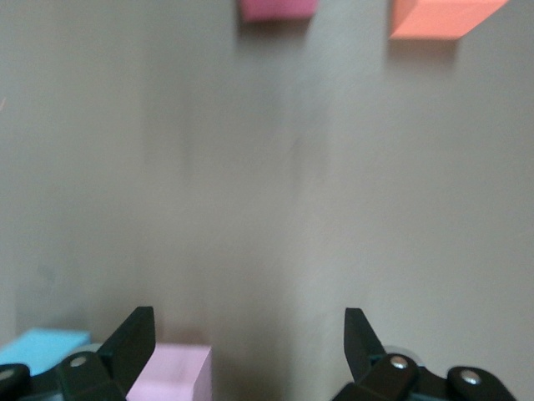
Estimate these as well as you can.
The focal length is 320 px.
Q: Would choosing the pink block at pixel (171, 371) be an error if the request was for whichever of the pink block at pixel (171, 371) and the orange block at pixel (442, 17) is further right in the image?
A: yes
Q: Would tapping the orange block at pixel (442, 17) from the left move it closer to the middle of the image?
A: no
